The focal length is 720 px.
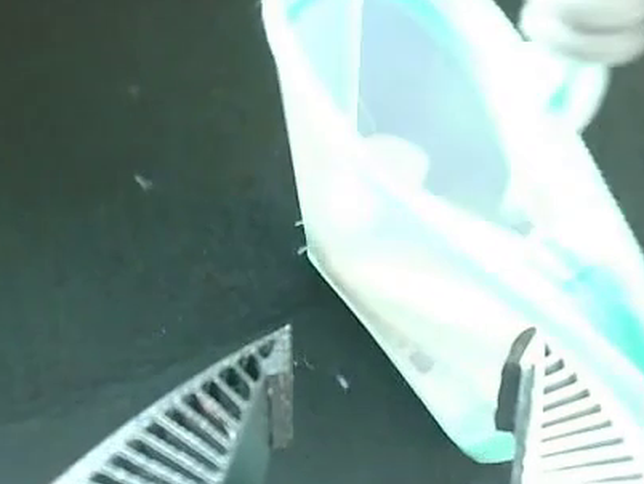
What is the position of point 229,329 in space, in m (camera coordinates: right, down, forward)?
(-0.043, 0.041, 0.343)

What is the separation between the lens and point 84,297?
353 mm

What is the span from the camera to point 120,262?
1.170ft

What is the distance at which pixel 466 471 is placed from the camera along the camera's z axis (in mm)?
317

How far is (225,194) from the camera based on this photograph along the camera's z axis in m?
0.361

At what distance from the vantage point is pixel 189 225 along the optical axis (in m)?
0.359

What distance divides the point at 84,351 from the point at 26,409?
3.5 centimetres

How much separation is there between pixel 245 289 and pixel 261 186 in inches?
2.04

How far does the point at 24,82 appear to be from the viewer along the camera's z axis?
392 millimetres

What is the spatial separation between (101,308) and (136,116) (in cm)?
10.1

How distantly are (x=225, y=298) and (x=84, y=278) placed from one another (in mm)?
70

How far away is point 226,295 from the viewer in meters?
0.347

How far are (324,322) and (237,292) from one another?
0.044m

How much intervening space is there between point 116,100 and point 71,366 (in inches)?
5.39

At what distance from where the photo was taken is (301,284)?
34.5 centimetres

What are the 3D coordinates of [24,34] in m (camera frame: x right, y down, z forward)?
(-0.160, -0.112, 0.401)

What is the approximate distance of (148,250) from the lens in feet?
1.172

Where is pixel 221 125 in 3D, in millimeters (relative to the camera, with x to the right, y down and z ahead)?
(-51, -59, 372)
